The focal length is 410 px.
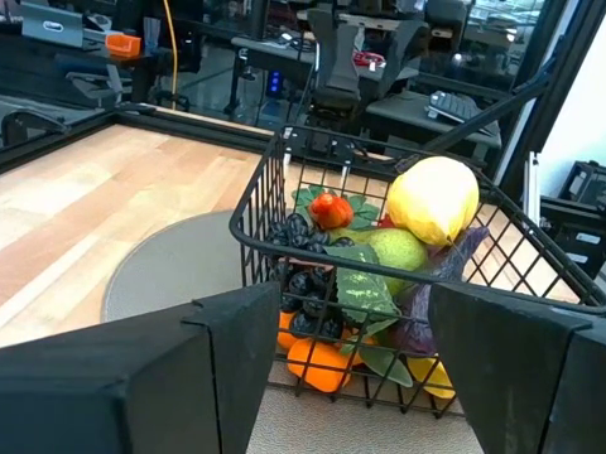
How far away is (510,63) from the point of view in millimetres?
2631

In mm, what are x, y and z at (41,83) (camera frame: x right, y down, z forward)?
(-1778, -973, 2840)

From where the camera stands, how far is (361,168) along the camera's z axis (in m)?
0.754

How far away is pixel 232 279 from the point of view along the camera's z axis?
1.369 ft

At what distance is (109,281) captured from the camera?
0.384 meters

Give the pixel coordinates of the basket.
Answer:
[254,240]

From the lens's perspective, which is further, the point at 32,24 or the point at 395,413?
the point at 32,24

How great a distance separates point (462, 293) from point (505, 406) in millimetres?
25

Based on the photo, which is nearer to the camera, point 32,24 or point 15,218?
point 15,218

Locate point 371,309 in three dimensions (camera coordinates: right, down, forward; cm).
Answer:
(4.2, 5.0, 24.4)

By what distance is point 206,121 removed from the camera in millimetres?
874

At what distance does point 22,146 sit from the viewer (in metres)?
0.575

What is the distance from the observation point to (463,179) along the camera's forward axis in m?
0.351

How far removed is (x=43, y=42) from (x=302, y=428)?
2.605 metres

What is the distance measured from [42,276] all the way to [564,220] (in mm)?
803

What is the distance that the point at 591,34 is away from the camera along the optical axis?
612 mm

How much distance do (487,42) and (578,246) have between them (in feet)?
7.634
